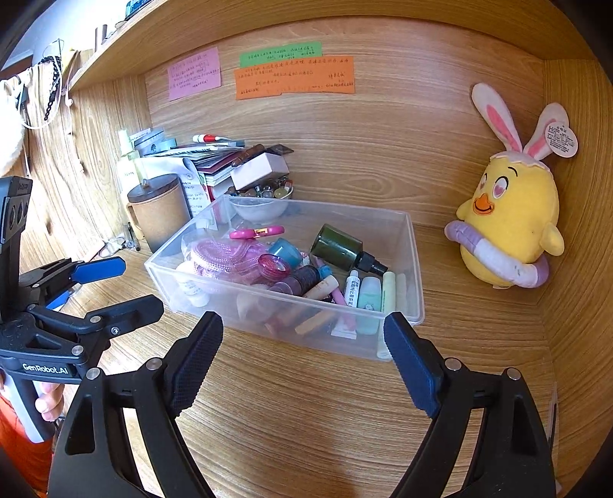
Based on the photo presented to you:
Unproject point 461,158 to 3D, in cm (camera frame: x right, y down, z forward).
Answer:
(24.7, -15.0, 28.2)

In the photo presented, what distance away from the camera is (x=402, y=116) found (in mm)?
284

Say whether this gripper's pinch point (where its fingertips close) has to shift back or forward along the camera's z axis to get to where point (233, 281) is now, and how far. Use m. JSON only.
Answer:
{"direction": "forward", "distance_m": 0.079}

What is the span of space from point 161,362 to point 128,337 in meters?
0.229

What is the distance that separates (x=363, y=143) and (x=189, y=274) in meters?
0.308

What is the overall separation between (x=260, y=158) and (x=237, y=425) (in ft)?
1.113

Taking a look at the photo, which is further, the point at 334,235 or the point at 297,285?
the point at 334,235

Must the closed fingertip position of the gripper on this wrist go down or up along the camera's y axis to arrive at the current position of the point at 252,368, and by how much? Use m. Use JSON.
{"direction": "down", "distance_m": 0.069}

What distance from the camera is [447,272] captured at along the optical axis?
28.0cm

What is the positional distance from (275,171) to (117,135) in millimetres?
381

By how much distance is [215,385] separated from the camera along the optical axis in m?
0.183

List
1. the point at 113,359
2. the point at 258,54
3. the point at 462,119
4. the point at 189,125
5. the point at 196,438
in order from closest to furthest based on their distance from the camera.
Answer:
the point at 196,438
the point at 113,359
the point at 462,119
the point at 258,54
the point at 189,125

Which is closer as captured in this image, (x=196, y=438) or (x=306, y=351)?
(x=196, y=438)

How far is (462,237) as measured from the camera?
22.9 centimetres

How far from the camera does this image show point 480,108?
214 millimetres

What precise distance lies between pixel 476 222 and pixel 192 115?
1.730ft

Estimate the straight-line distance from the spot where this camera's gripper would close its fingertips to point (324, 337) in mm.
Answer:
73

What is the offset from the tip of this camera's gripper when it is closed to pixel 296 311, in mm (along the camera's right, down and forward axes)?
(-5, 6, 46)

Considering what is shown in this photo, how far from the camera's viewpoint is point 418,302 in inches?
6.16

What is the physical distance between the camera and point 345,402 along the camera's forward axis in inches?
6.61

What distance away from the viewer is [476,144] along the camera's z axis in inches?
10.16

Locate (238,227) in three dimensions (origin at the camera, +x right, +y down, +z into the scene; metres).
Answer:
(-0.098, -0.043, 0.360)

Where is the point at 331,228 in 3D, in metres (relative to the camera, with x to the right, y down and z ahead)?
(0.035, -0.031, 0.277)

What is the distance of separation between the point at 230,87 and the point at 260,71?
68 mm

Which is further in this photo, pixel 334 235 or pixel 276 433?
pixel 334 235

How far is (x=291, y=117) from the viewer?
34.4cm

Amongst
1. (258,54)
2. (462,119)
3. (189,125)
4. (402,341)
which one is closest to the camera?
(402,341)
